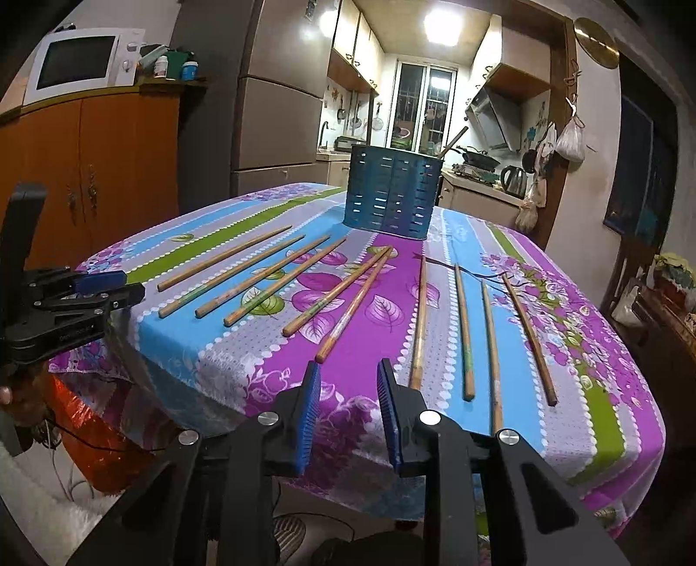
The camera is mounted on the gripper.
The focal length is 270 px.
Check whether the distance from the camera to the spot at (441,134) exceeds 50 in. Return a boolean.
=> true
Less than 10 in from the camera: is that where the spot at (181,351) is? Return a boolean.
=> true
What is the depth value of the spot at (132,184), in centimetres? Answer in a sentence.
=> In this image, the depth of the spot at (132,184) is roughly 60.3 cm.
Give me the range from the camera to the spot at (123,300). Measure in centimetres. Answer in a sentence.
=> The depth of the spot at (123,300) is 16.7 cm.
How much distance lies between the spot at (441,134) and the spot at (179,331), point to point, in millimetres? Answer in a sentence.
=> The 3D distance between the spot at (441,134) and the spot at (179,331) comes to 3722 mm.
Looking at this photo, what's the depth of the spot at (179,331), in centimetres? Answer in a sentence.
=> The camera sees the spot at (179,331) at a depth of 17.5 cm.
